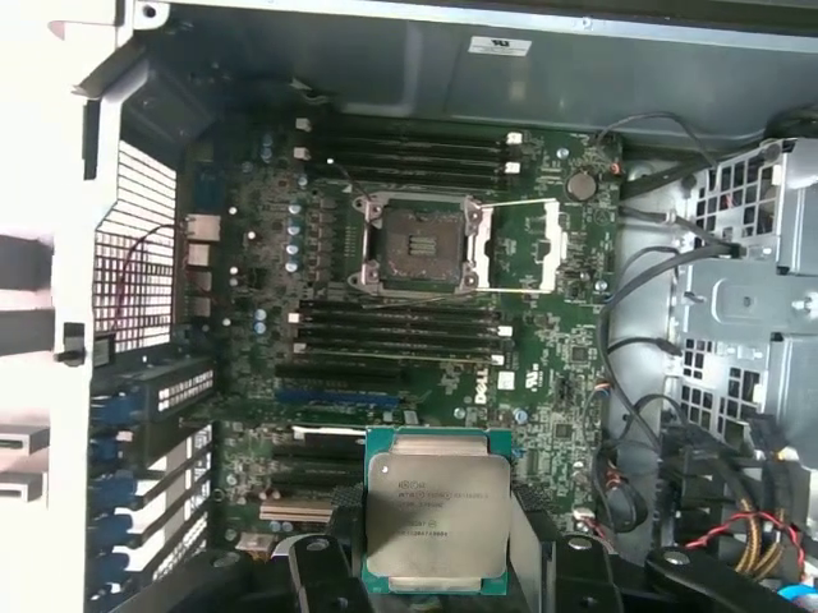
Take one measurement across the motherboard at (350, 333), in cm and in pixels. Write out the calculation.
Physical span: about 28.5 cm
Edges: (206, 333), (593, 333)
Span in pixels = 593 - 206 = 387 px
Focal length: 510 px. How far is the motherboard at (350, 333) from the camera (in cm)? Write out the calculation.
Depth = focal length * physical span / span in pixels = 510 * 28.5 / 387 = 37.6 cm
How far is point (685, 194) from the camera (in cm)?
39.1
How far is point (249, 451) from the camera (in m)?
0.373
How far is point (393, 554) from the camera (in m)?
0.148
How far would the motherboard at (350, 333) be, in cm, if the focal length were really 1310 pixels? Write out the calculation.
Depth = focal length * physical span / span in pixels = 1310 * 28.5 / 387 = 96.5 cm
